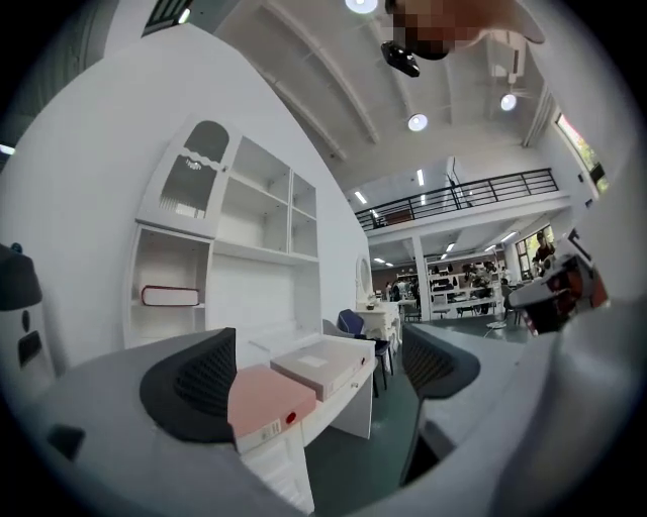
Where in the image can you see the paler box? Answer in JSON. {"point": [326, 364]}
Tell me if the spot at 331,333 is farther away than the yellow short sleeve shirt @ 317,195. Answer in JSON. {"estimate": null}
